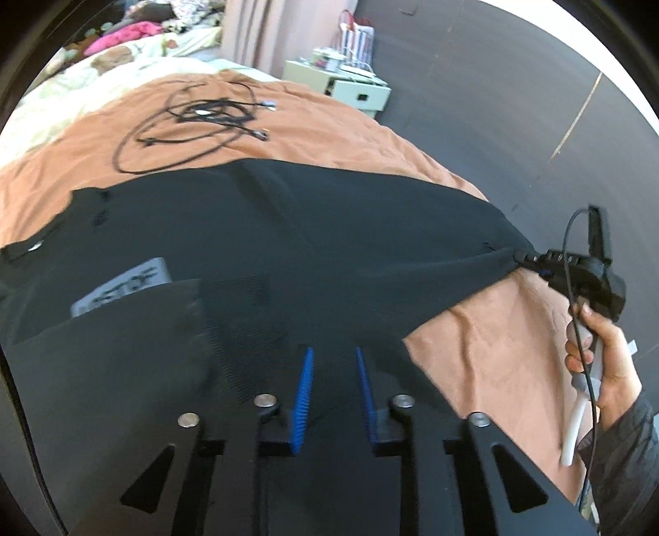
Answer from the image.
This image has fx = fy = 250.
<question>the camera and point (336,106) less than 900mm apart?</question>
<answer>Yes</answer>
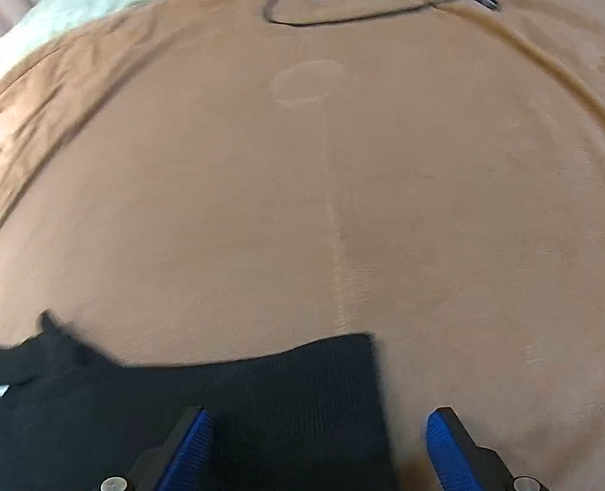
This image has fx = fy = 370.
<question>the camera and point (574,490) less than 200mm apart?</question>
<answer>Yes</answer>
